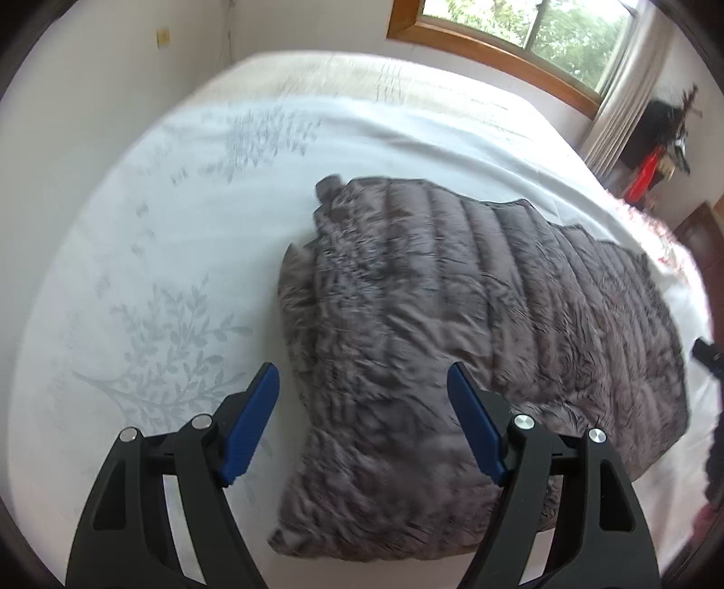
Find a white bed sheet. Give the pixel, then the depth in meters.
[158, 253], 0.22 m

